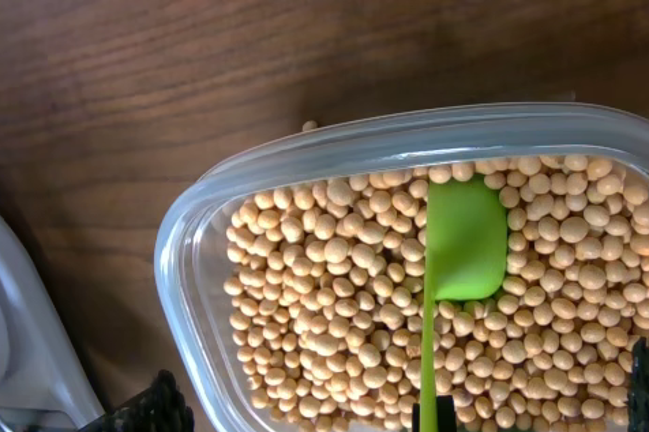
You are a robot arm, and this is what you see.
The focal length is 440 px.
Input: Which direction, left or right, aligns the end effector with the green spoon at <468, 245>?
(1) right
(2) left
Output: 1
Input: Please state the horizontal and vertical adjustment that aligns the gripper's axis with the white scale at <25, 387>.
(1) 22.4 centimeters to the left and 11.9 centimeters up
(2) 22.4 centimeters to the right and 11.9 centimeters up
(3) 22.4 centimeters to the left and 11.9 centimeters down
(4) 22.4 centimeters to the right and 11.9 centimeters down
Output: 3
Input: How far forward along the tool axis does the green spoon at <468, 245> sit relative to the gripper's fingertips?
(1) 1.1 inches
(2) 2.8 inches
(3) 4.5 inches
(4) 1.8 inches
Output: 4
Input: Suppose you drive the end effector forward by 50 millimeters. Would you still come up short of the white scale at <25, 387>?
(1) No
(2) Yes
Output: 2
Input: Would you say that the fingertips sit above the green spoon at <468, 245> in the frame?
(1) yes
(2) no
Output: 2
